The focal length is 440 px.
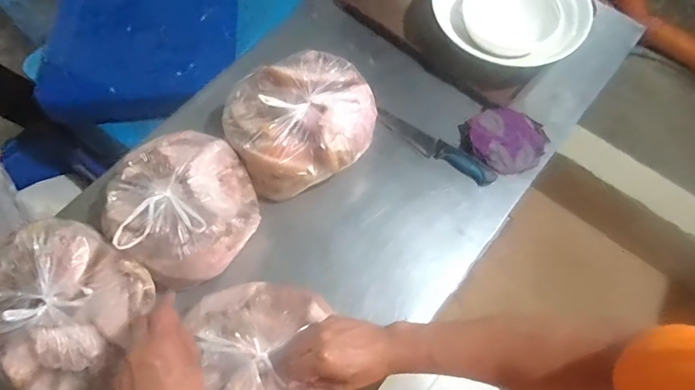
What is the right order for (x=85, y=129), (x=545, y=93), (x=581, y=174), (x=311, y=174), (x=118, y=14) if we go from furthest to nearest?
(x=581, y=174) → (x=118, y=14) → (x=85, y=129) → (x=545, y=93) → (x=311, y=174)

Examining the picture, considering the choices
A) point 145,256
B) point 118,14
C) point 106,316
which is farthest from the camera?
point 118,14

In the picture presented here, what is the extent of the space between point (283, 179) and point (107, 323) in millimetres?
326

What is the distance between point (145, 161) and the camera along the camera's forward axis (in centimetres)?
65.7

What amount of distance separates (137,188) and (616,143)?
8.106 ft

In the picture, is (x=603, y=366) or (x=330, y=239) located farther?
(x=330, y=239)

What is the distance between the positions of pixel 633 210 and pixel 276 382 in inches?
56.12

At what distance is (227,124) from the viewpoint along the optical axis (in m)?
0.753

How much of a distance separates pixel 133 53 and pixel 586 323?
6.082 ft

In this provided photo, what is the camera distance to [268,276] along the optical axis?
2.299 ft

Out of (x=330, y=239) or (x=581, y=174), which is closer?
(x=330, y=239)

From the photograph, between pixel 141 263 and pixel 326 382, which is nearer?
pixel 326 382

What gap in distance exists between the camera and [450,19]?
915 millimetres

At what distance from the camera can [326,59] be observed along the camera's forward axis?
30.75 inches

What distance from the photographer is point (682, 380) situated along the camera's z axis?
0.987 ft

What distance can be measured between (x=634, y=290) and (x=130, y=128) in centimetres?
177.5

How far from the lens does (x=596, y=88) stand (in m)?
0.956

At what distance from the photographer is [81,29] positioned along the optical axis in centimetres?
115.7

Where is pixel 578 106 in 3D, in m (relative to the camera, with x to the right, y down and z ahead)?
(0.459, -0.175, 0.910)

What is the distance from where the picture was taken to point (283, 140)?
2.284 feet

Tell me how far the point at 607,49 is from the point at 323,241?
0.748m

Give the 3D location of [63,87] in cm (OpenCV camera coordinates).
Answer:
(-70.3, -26.5, 107.3)

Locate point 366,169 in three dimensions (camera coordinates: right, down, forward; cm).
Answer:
(3.4, -4.6, 83.3)
